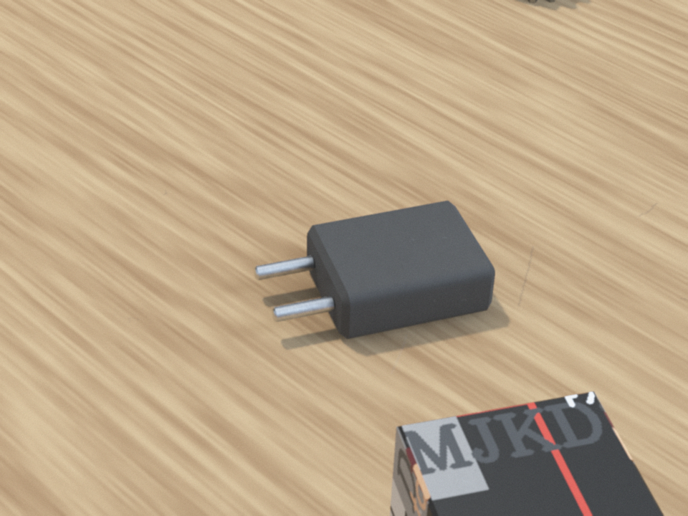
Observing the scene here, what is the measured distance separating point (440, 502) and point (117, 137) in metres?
0.264

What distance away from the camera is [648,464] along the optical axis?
38.1cm

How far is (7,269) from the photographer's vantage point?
0.434m

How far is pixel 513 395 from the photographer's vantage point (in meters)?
0.399

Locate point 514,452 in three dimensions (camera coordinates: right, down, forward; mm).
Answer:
(32, 36, 267)

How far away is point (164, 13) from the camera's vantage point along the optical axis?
55.3cm

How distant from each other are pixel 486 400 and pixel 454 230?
2.22 inches

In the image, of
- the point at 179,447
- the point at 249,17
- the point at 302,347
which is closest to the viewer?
the point at 179,447

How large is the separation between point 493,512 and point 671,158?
260 mm

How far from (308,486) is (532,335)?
0.087 metres

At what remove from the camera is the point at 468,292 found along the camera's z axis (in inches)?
16.36

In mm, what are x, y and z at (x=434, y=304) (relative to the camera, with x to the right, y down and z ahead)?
(26, 14, 414)

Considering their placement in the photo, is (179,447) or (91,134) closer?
(179,447)

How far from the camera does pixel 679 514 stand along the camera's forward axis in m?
0.368

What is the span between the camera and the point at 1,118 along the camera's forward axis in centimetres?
49.5

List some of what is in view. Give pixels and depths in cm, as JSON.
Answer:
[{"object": "plug", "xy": [390, 270], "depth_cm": 41.2}]

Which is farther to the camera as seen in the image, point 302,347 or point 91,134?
point 91,134

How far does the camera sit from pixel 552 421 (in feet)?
0.897
